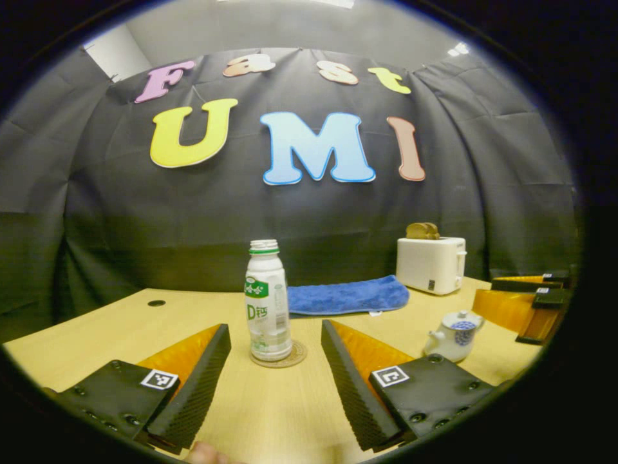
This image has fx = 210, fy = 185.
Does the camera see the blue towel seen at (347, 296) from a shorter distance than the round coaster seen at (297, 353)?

nope

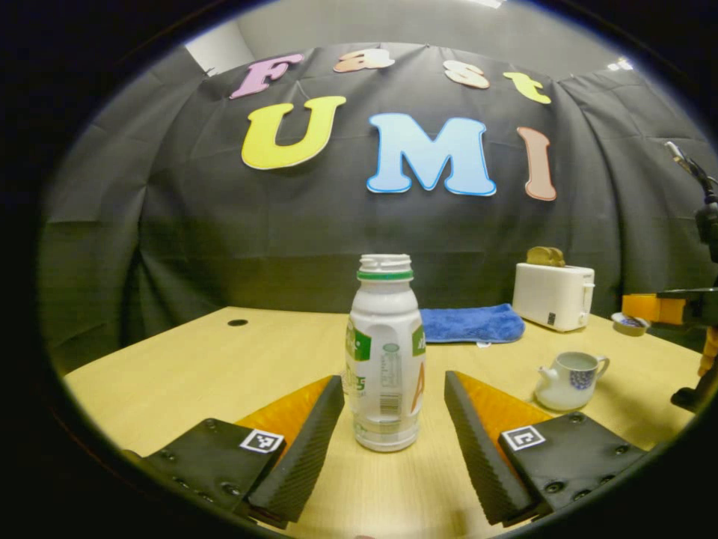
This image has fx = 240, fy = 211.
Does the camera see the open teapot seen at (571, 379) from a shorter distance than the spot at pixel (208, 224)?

yep

